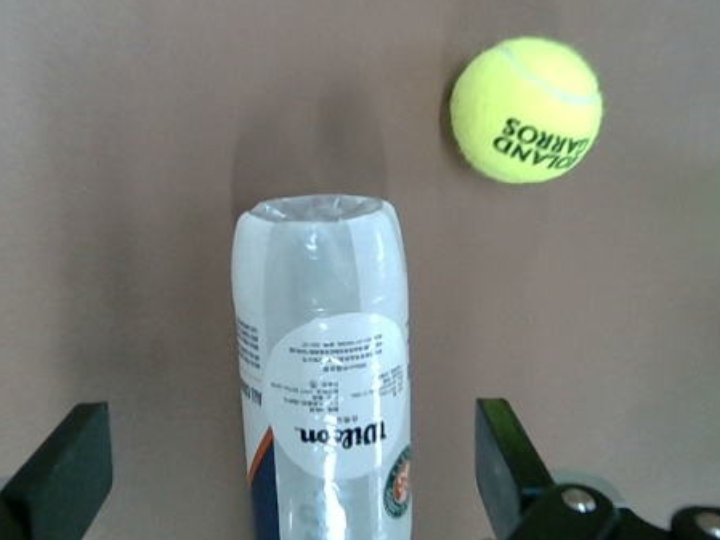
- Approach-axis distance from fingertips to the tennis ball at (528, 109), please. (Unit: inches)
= 4.4
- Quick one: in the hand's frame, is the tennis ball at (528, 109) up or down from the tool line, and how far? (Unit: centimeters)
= up 8.0
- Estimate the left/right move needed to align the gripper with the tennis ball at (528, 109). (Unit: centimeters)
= right 9.5
